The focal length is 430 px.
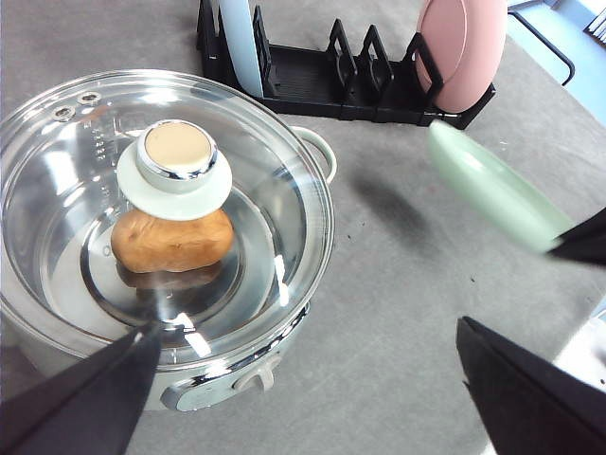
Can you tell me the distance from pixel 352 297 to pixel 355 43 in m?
0.462

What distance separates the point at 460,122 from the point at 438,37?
0.136m

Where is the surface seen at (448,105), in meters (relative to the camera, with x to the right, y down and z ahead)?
(0.194, -0.176, 0.627)

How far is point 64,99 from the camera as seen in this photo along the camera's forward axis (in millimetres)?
317

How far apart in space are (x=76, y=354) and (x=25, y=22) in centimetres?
48.5

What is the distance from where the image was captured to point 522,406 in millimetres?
93

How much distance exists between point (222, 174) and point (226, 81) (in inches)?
11.11

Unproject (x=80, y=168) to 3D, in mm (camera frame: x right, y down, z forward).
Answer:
(-189, -47, 350)

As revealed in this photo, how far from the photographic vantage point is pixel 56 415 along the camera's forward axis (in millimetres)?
78

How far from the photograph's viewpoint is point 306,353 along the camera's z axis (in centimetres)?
42.8

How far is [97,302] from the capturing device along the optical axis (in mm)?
347

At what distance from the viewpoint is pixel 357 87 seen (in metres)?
0.635

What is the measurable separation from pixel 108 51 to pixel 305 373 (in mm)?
459

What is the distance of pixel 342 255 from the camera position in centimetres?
50.0

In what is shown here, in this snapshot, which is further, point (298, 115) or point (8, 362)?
point (298, 115)

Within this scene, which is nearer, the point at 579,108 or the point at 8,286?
the point at 8,286

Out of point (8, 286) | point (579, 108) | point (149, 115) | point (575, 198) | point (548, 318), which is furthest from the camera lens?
point (579, 108)

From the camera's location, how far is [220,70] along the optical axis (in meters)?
0.511

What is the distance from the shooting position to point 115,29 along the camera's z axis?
1.865 ft

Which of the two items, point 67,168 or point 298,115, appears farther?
point 298,115

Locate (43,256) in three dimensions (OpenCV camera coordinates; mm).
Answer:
(-209, 23, 333)

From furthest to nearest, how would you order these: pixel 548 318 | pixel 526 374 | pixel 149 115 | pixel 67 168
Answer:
pixel 548 318
pixel 149 115
pixel 67 168
pixel 526 374

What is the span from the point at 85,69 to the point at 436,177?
18.65 inches
